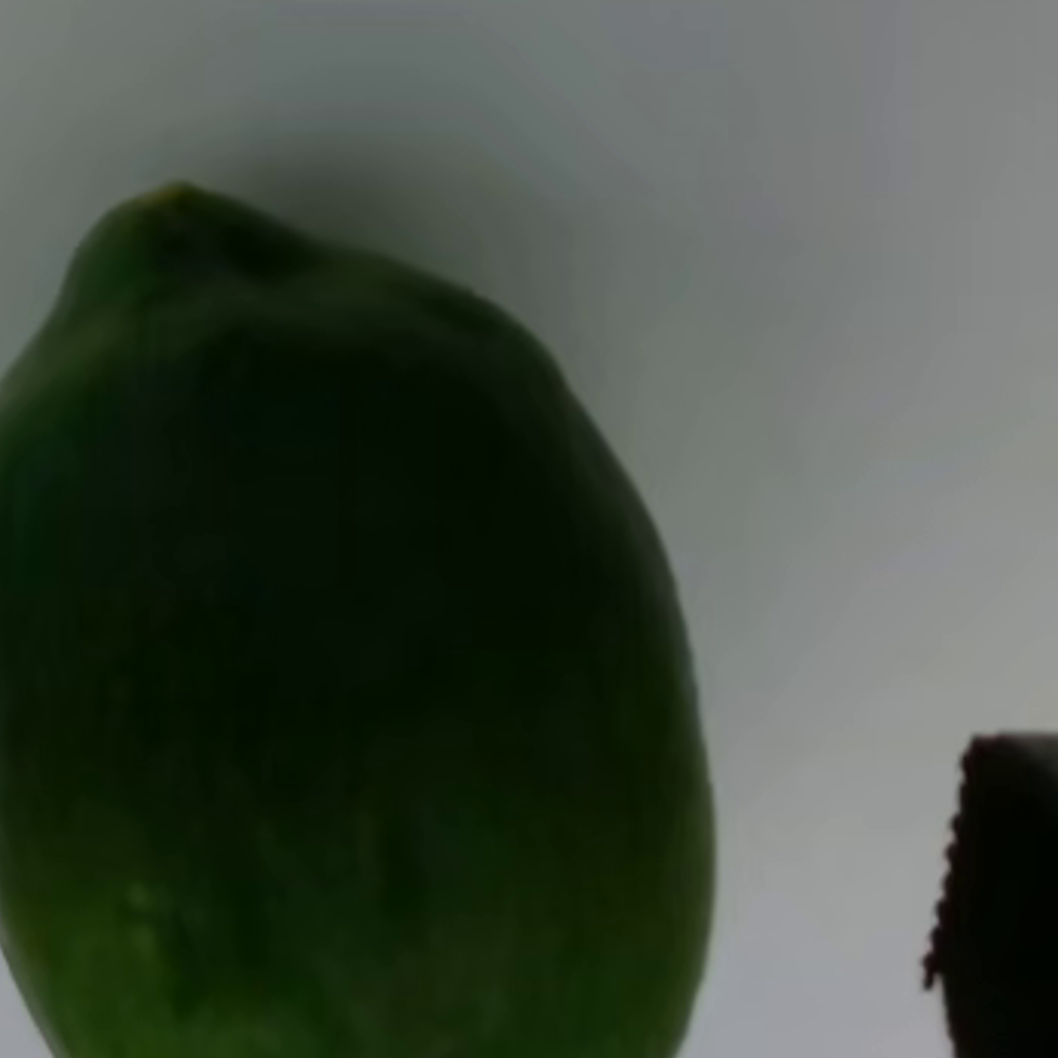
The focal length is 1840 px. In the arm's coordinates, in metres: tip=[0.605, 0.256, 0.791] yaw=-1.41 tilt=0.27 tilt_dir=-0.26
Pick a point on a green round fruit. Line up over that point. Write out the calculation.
Green round fruit: pixel (324, 654)
Going straight down, the gripper lands at: (344, 805)
Offset right in the image ~ -0.003 m
Offset up in the image ~ 0.014 m
Image right, in the arm's axes = (cos(yaw), sin(yaw)) = (cos(-1.41), sin(-1.41)) = (0.160, -0.987)
Image up, in the arm's axes = (-sin(yaw), cos(yaw)) = (0.987, 0.160)
Move = offset right * image right + offset up * image up = -0.003 * (0.160, -0.987) + 0.014 * (0.987, 0.160) = (0.013, 0.005) m
Goal = tip + move = (0.605, 0.256) + (0.013, 0.005) = (0.618, 0.261) m
Length of the move = sqrt(0.013**2 + 0.005**2) = 0.014 m
Lined up already (within 0.02 m)? 0.014 < 0.02, so yes
